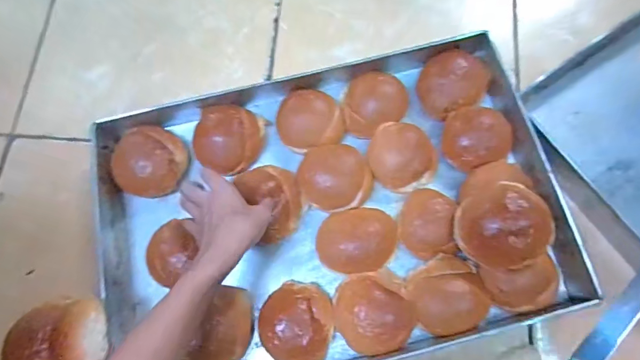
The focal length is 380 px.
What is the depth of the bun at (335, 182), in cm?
54.4
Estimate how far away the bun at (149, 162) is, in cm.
55.8
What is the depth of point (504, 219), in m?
0.452
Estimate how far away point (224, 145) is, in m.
0.534
